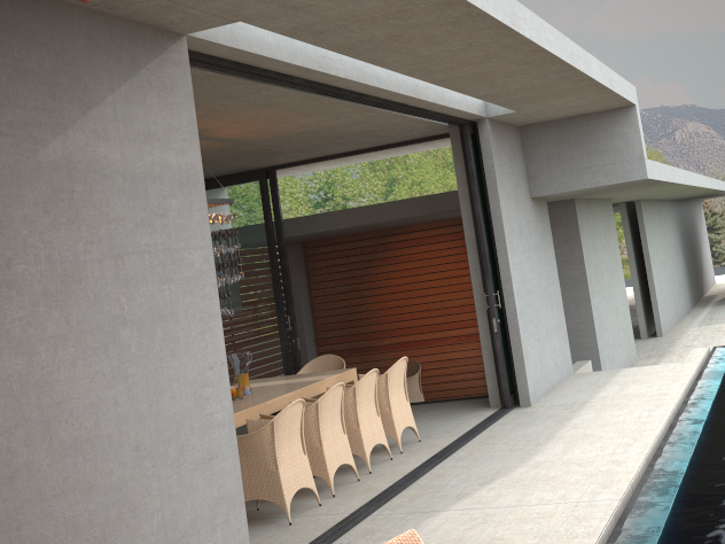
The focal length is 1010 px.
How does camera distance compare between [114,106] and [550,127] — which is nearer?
[114,106]

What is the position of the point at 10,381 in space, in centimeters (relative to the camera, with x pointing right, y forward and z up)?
(-142, 435, -43)

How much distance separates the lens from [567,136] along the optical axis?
12425mm

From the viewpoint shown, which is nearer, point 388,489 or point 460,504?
point 460,504

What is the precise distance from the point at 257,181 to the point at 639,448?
22.3 ft

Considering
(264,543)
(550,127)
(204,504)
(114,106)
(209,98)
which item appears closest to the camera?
(114,106)

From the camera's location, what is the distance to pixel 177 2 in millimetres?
5144

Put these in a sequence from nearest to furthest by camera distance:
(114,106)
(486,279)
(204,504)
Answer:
(114,106) < (204,504) < (486,279)

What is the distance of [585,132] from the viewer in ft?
40.4

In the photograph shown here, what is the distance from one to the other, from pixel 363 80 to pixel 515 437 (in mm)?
3782

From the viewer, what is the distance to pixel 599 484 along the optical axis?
7440 mm

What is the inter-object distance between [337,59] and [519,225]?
4854 millimetres

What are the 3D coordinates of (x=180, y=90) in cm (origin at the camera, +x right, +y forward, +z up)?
(-102, 571, 102)

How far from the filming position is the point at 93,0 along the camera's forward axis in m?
4.93

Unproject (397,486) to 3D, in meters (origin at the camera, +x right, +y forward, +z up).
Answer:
(0.29, 8.39, -1.70)

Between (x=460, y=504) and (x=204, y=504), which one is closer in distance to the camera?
(x=204, y=504)

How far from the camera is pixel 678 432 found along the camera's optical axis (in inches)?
346

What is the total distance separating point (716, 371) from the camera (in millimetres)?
11740

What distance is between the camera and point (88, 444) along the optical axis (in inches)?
186

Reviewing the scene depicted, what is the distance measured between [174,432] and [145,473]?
0.31 m

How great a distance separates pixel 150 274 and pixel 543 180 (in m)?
8.11

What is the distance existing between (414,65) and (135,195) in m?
3.12

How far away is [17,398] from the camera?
4.37 metres
